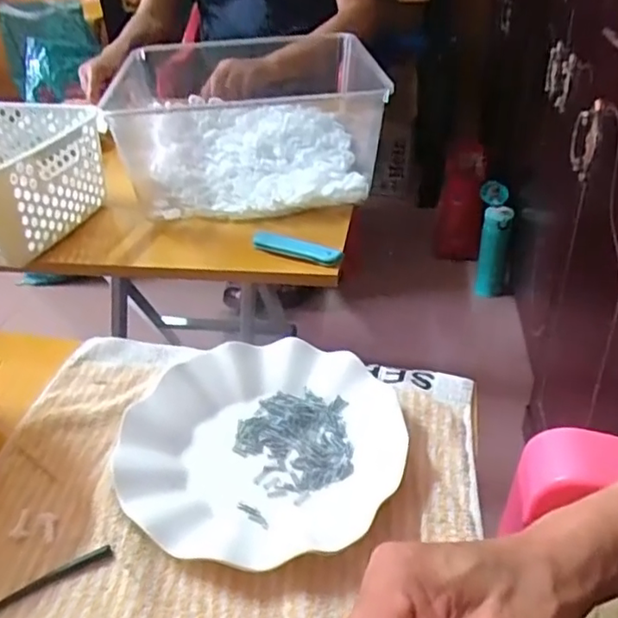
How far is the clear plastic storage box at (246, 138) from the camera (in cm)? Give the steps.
Edges: (98, 105), (394, 89)
Real size across the view ≈ 38.2 cm
Size in the image = √((394 - 98)² + (105 - 89)²) = 296 px
Focal length ≈ 610 px
Distance = focal length · real size / size in the image = 610 · 38.2 / 296 = 78.7 cm
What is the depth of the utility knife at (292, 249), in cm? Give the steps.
Edges: (252, 237), (341, 260)
Real size across the view ≈ 9.4 cm
Size in the image = √((341 - 252)² + (260 - 237)²) = 92 px
Distance = focal length · real size / size in the image = 610 · 9.4 / 92 = 62.3 cm
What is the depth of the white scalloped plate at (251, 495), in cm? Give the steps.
Edges: (112, 454), (407, 454)
Real size across the view ≈ 19.5 cm
Size in the image = 407 - 112 = 295 px
Distance = focal length · real size / size in the image = 610 · 19.5 / 295 = 40.3 cm
